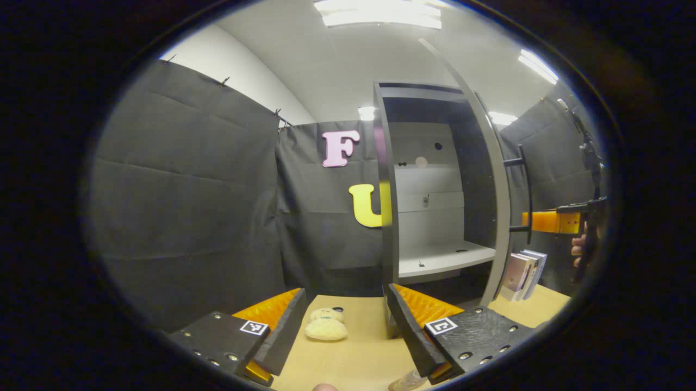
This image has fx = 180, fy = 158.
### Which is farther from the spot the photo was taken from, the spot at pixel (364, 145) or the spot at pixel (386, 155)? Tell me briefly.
It's the spot at pixel (364, 145).

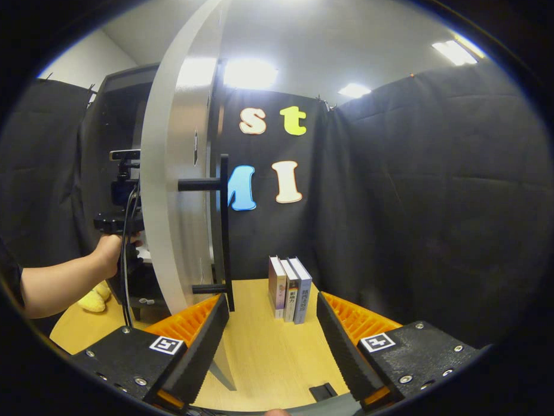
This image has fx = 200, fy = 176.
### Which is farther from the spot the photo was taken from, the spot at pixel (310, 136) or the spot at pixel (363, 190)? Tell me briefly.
It's the spot at pixel (310, 136).

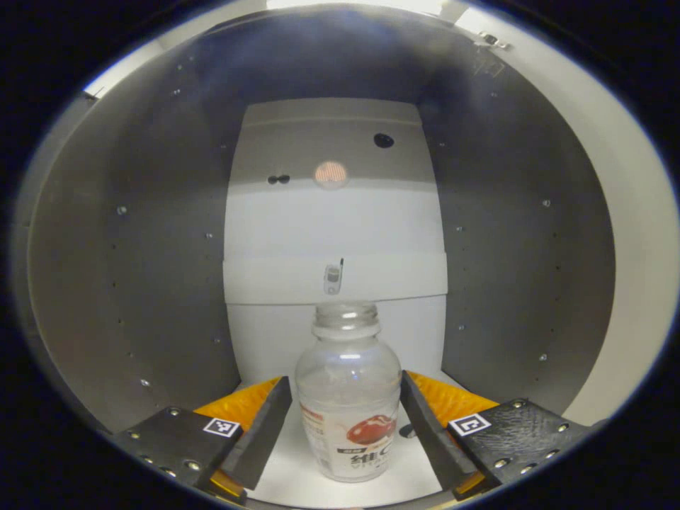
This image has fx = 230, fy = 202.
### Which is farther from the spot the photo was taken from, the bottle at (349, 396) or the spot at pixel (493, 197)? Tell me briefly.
It's the spot at pixel (493, 197).

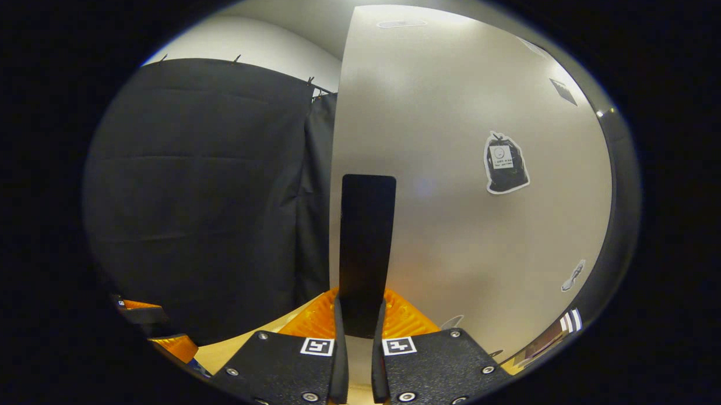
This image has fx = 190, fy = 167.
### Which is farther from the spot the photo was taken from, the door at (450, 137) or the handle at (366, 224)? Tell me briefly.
It's the door.

